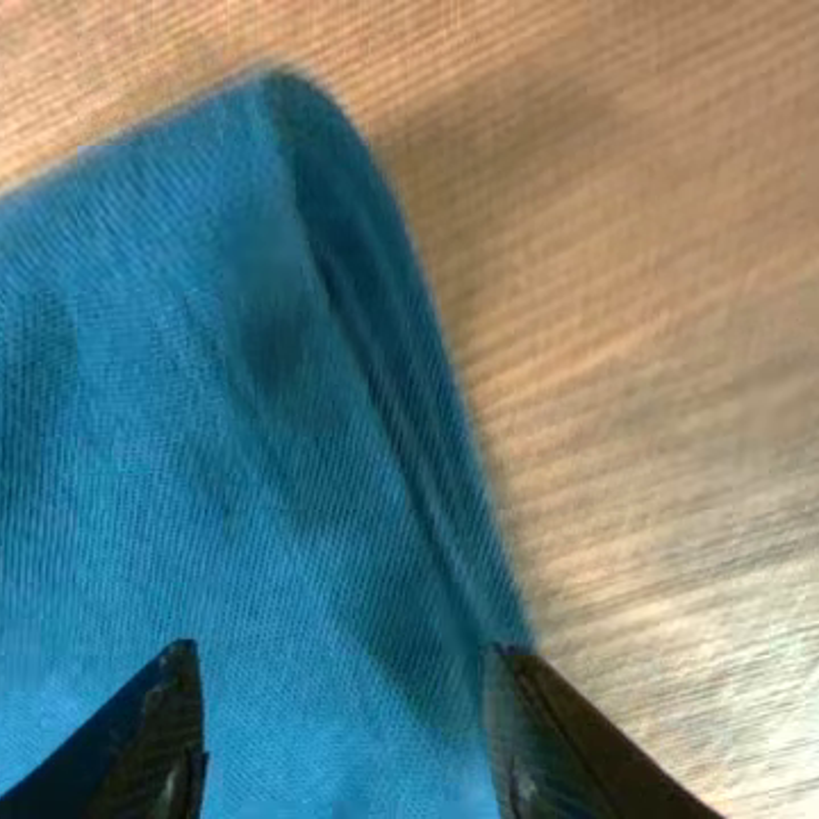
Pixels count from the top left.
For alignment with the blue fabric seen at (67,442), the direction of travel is left.
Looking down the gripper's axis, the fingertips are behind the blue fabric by 1.9 inches.
